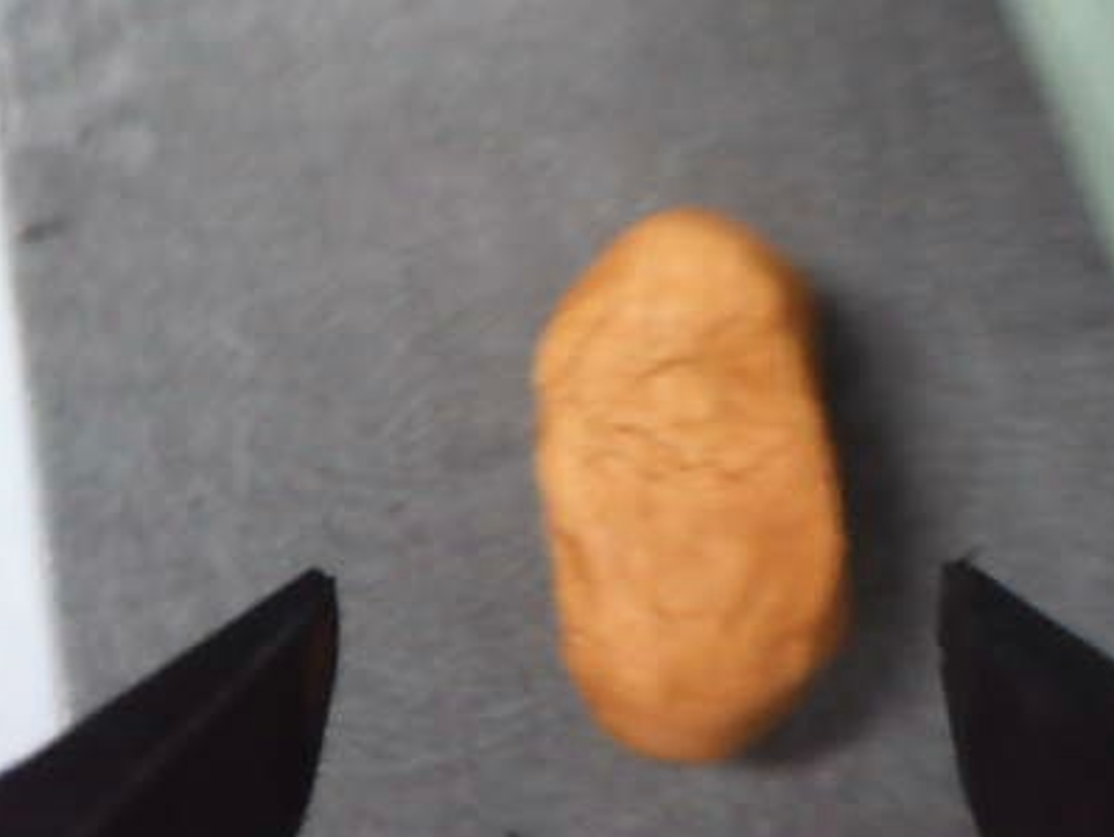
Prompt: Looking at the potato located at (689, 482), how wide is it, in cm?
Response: The real-world width of the potato located at (689, 482) is close to 4.9 cm.

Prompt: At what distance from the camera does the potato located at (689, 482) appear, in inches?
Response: From the viewpoint of this photo, the potato located at (689, 482) is 8.0 in away.

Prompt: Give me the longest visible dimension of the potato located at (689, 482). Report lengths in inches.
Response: In the real world, the longest dimension of the potato located at (689, 482) is about 3.6 in.

